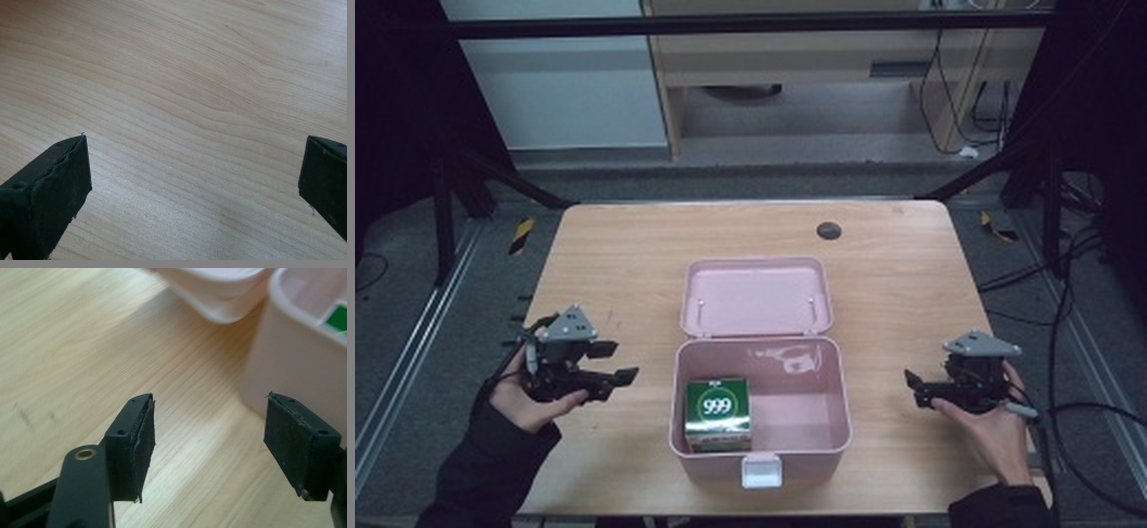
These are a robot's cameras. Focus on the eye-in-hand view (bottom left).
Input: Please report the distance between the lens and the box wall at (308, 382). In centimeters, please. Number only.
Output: 15.4
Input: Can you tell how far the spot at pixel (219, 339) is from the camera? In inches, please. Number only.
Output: 10.7
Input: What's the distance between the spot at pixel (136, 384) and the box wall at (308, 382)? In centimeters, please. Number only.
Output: 16.2
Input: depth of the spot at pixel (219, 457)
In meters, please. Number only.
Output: 0.212
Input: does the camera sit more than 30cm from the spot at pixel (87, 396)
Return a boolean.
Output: false
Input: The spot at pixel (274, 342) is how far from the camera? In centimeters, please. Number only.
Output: 15.2
